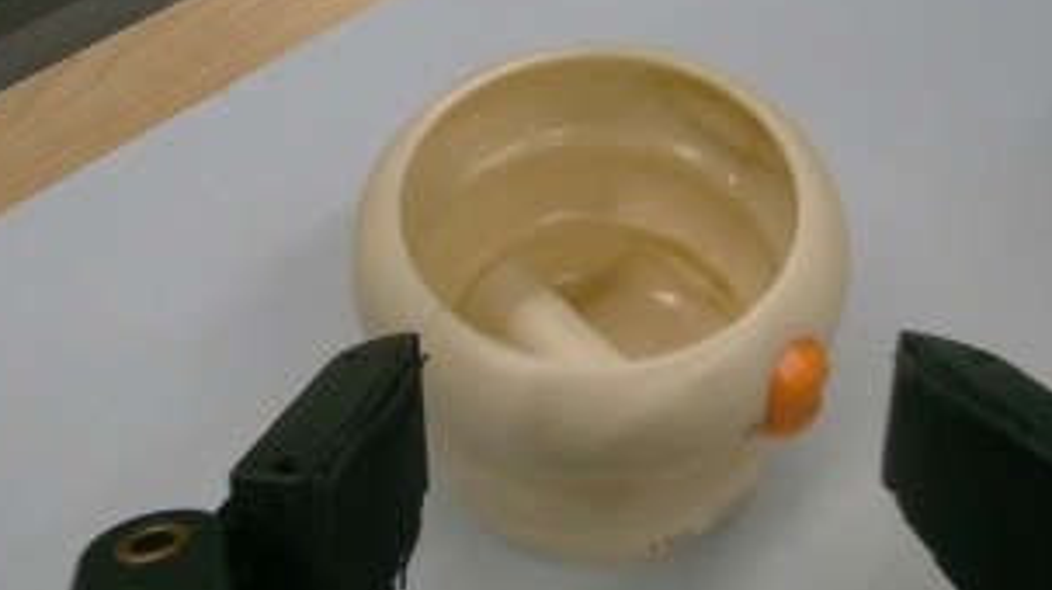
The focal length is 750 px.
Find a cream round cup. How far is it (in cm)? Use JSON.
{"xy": [598, 251], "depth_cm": 22.5}
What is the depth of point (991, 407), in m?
0.079
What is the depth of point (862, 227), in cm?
26.7
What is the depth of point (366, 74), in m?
0.308
